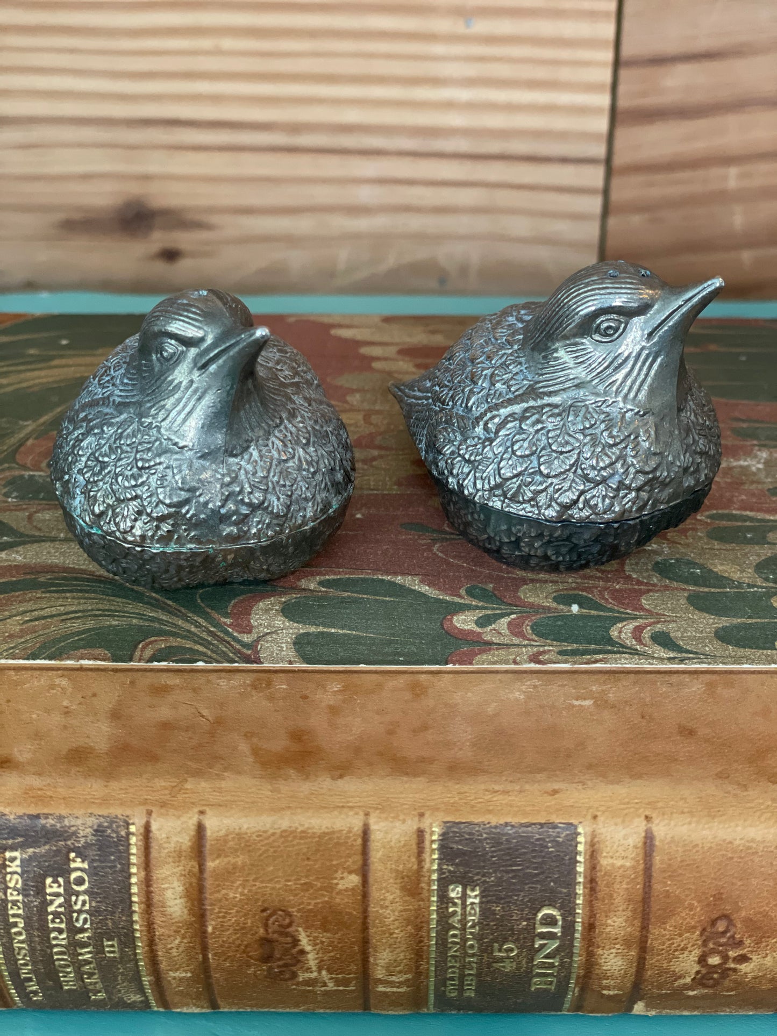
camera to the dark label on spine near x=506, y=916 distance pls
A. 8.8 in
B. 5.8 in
A. 8.8 in
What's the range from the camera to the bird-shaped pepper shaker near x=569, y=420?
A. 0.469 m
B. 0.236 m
B. 0.236 m
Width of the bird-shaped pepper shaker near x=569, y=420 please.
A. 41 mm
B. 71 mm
A. 41 mm
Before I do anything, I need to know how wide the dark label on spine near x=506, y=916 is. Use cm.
2.0 cm
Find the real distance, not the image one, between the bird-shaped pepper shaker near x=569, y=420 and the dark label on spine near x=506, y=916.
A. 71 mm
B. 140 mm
A. 71 mm
